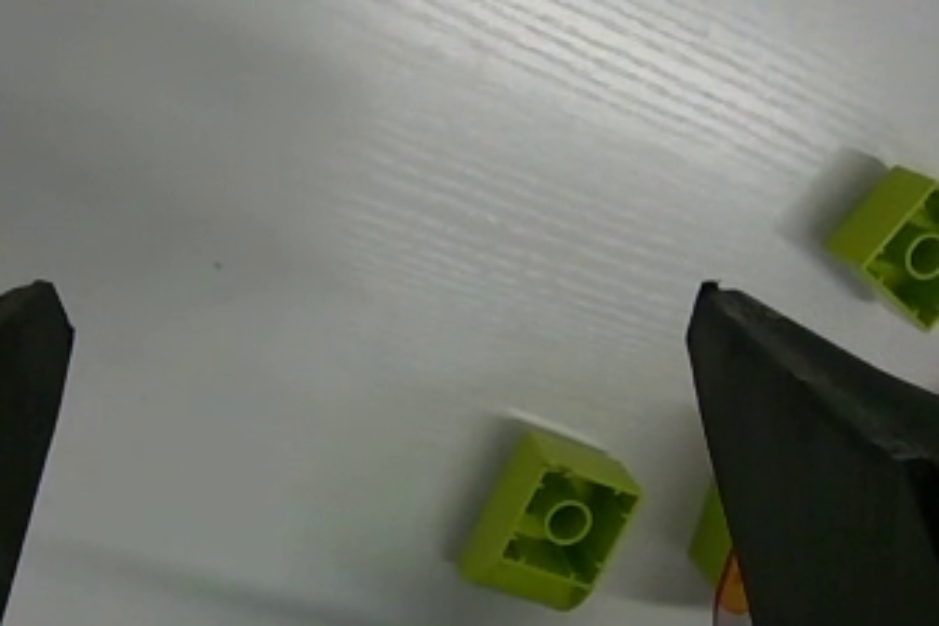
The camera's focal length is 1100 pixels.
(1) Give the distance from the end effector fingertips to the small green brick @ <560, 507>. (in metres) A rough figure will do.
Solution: 0.17 metres from the fingertips.
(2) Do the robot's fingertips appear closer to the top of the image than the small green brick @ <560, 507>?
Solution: Yes.
